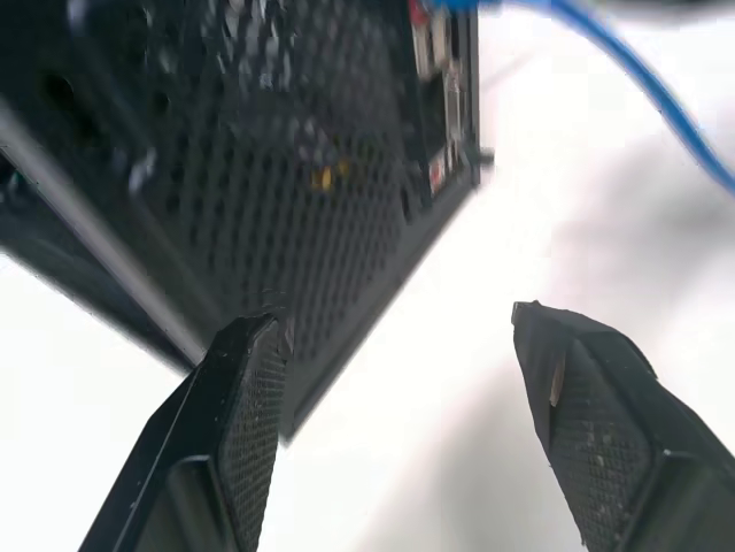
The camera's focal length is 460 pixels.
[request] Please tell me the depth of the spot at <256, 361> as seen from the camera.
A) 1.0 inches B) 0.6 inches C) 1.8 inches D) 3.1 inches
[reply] D
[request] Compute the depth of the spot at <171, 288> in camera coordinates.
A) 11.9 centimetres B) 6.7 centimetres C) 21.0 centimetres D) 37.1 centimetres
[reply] A
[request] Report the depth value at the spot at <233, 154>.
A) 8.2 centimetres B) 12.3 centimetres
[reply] B
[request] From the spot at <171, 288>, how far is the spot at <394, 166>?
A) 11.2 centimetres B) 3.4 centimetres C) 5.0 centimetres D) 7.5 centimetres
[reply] A
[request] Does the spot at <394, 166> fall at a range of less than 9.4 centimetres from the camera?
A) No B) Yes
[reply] A
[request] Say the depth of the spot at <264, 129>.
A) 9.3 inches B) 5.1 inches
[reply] B
